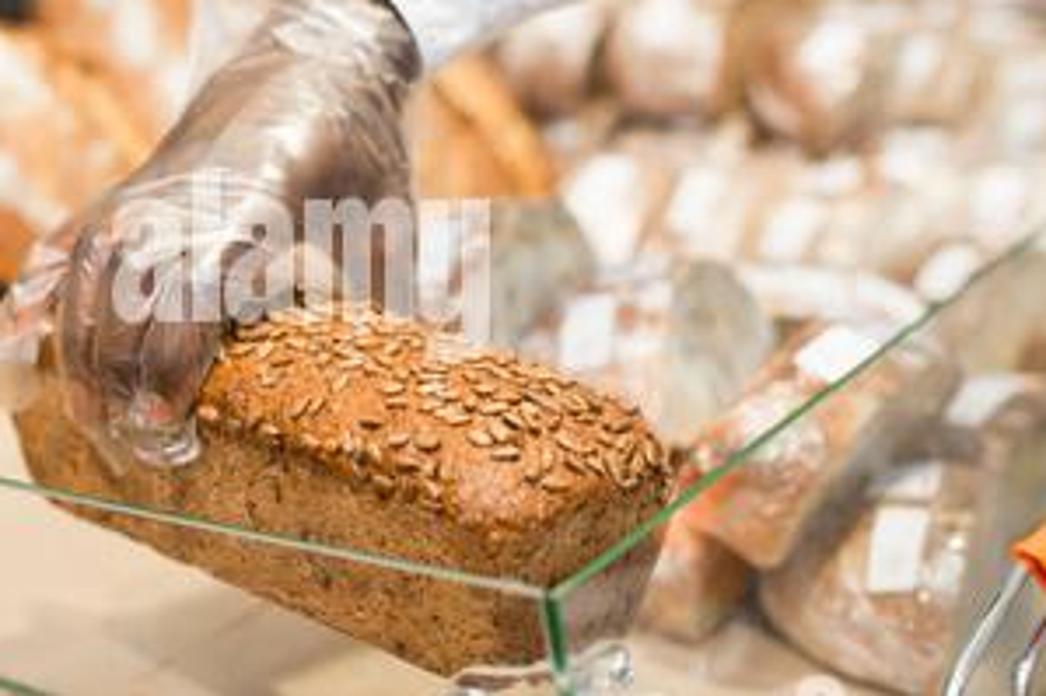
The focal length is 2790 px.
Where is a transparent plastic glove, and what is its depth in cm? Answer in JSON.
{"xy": [222, 222], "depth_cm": 84.5}
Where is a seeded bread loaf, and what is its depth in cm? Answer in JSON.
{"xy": [390, 484], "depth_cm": 78.5}
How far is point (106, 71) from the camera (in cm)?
138.0
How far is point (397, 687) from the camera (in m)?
0.750
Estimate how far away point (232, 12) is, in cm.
97.6
